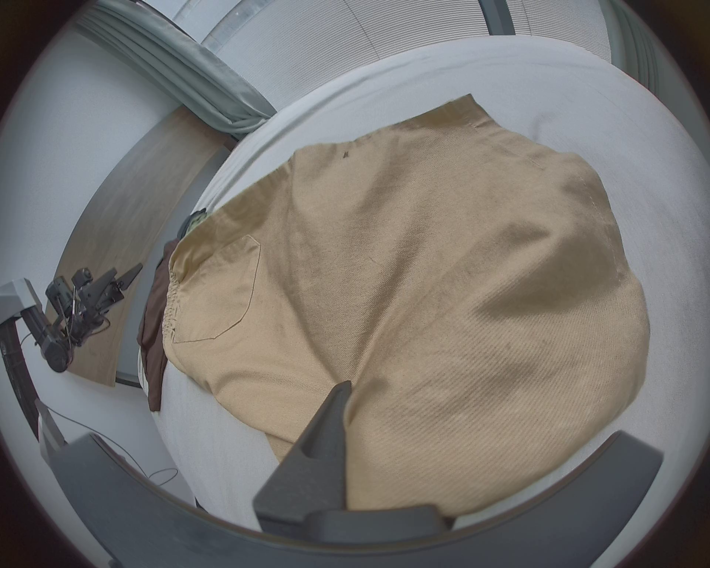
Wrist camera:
what is distance of the point at (217, 435) to the camera
In m, please.
=> 0.136 metres.
Compute the norm of the vector from the point at (203, 430) to the point at (217, 435). In m, please.
=> 0.036 metres.
The point at (203, 430) — depth in m?
=> 0.147 metres.
